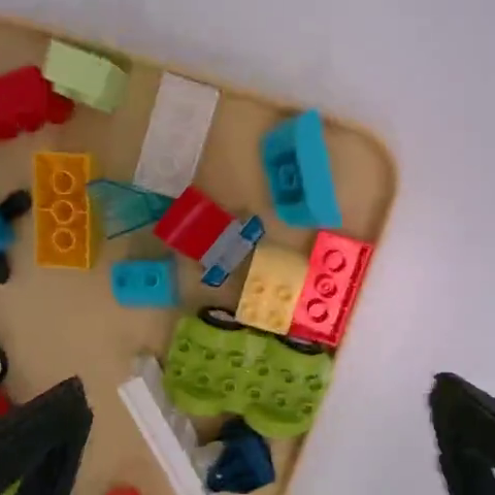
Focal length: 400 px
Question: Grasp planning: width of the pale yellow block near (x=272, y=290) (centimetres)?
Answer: The pale yellow block near (x=272, y=290): about 3.2 centimetres.

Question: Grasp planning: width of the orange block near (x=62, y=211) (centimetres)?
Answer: The orange block near (x=62, y=211): about 3.4 centimetres.

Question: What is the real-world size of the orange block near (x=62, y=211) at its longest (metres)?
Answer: close to 0.066 metres

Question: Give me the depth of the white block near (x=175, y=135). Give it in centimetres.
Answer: Estimated at 22.9 centimetres.

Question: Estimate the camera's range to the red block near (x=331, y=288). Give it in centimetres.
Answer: I'd say 24.3 centimetres.

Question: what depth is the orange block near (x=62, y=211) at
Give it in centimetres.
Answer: About 23.1 centimetres.

